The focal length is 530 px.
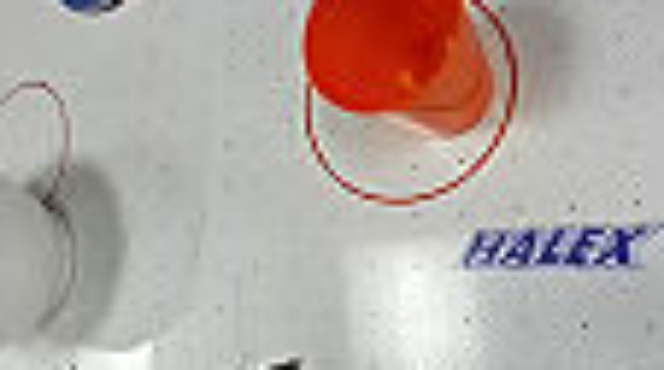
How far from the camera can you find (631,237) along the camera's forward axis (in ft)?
0.710

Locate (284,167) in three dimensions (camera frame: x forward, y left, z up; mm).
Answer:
(324, 27, 11)

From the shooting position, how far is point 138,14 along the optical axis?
1.351 feet

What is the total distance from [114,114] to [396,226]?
248 millimetres

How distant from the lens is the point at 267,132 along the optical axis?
33.5 centimetres

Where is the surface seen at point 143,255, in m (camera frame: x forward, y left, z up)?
(0.377, 0.125, -0.047)

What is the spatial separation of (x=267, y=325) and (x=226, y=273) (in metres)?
0.044

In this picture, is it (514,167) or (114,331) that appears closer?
(514,167)

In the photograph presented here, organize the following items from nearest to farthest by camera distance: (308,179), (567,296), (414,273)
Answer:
(567,296) < (414,273) < (308,179)

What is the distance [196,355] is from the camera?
13.42 inches

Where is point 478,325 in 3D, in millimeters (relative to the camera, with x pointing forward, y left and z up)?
(247, -69, -66)

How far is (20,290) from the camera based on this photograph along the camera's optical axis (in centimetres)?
35.9

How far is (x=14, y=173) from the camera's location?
1.527 feet

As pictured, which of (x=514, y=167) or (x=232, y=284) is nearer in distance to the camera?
(x=514, y=167)

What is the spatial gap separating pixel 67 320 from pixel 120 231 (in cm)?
7.7

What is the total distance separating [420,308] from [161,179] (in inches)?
8.15

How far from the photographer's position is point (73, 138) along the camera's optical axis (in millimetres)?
433

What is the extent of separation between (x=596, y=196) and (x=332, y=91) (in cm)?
12.6

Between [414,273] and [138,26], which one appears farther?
[138,26]

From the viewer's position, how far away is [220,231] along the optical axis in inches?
13.54

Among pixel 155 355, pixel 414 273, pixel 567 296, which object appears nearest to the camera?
pixel 567 296

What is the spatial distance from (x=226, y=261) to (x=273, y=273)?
0.037 meters

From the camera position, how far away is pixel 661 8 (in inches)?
8.68
